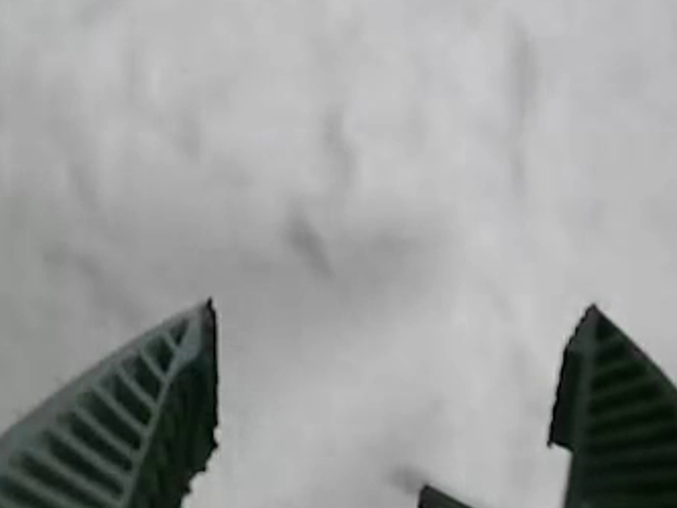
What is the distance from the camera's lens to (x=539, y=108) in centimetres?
13.7

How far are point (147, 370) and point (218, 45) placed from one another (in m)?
0.05

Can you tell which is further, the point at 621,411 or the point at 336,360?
the point at 336,360

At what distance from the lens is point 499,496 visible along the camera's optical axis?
144 millimetres

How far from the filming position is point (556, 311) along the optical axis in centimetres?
14.0

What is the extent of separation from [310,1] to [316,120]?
0.02 metres

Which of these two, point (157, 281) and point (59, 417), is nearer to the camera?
point (59, 417)

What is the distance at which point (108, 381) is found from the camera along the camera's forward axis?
4.05 inches

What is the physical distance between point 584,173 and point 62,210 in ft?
0.26

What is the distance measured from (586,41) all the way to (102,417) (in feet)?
0.28

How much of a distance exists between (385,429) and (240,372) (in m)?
0.02

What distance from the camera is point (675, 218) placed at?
13.8 centimetres

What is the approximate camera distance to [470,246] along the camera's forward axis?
5.50 inches

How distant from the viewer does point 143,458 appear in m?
0.09

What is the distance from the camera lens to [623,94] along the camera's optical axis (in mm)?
136

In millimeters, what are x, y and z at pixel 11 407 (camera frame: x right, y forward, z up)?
(-52, 145, -24)

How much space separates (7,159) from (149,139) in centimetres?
2.3

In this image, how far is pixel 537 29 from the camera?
0.443ft

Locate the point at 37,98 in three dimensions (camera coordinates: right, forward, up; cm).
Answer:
(-4.7, 13.9, 2.4)

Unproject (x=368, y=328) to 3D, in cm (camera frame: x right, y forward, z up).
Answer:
(0.4, 14.2, -1.1)
